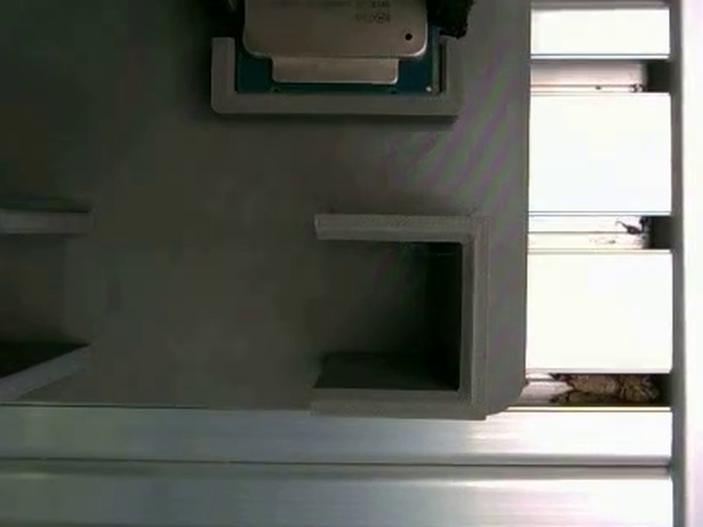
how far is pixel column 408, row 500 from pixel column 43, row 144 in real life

13 cm

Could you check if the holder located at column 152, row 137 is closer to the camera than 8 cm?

nope

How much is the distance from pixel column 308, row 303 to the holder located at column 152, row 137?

6 cm

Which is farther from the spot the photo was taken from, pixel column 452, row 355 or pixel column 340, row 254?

pixel column 340, row 254

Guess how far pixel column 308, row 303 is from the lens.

17 cm

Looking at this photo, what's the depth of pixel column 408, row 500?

17 cm

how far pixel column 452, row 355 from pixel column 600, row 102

8 cm

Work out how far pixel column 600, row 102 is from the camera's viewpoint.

17 cm

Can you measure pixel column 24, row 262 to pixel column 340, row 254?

8 cm

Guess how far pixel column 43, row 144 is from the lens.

17 cm

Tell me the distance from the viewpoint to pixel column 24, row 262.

17 cm

